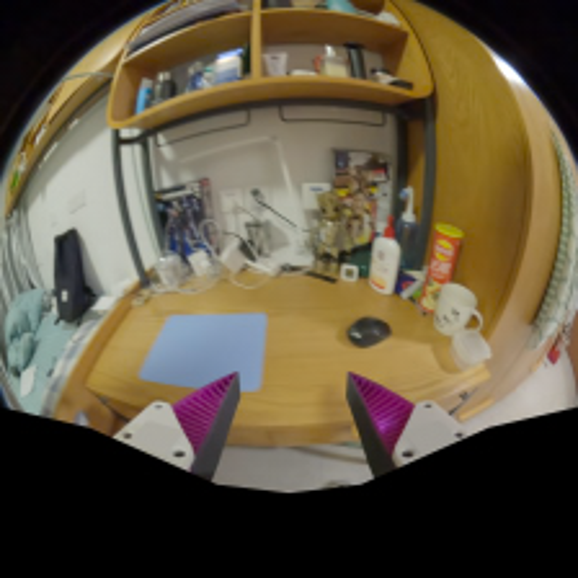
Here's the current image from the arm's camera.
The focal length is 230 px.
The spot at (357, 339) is 1.7 cm above the work surface.
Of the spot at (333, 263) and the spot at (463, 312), the spot at (463, 312) is higher.
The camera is 33.9 cm above the work surface.
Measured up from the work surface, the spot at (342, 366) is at 0.0 cm.
